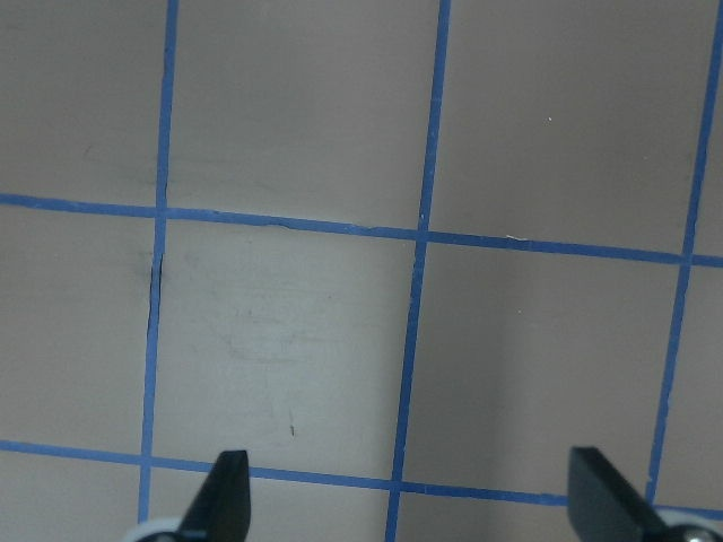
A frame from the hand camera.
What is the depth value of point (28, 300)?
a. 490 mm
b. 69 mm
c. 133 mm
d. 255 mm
a
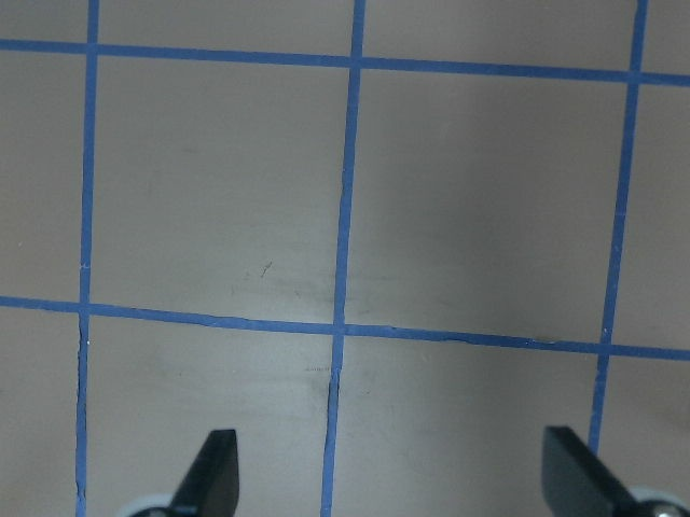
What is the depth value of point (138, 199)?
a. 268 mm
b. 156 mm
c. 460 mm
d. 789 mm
c
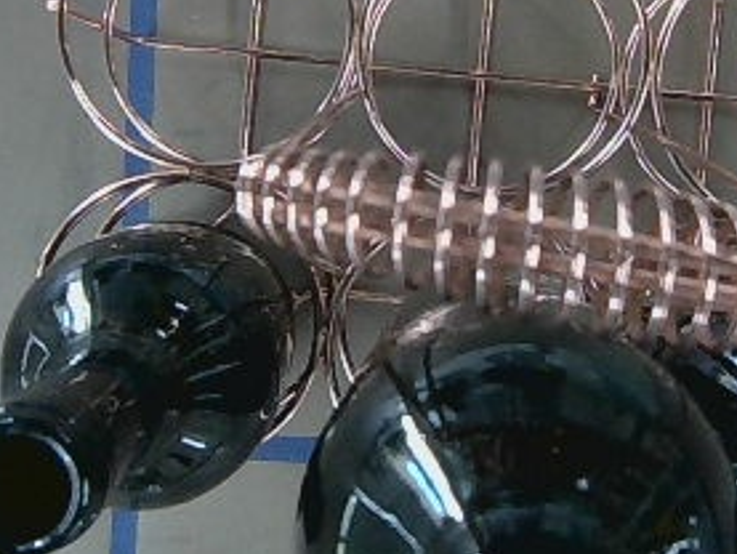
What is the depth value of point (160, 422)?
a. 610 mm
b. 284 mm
b
